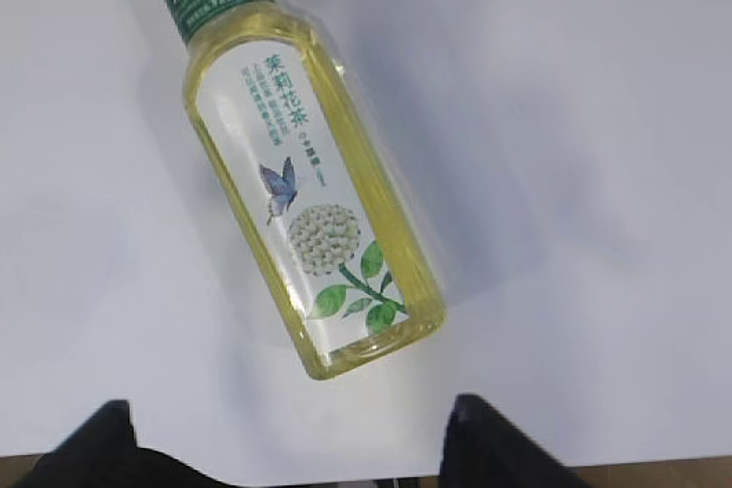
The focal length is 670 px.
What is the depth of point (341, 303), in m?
0.24
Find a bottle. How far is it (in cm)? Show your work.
Pixel: (301, 170)
Endpoints: (223, 184), (361, 120)
Size in the image = sqrt((361 - 223)^2 + (184 - 120)^2) = 152 px
Real size: about 5.7 cm
Distance from the camera = focal length * real size / size in the image = 670 * 5.7 / 152 = 25.1 cm
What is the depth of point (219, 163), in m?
0.25
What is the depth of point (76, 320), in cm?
32.8
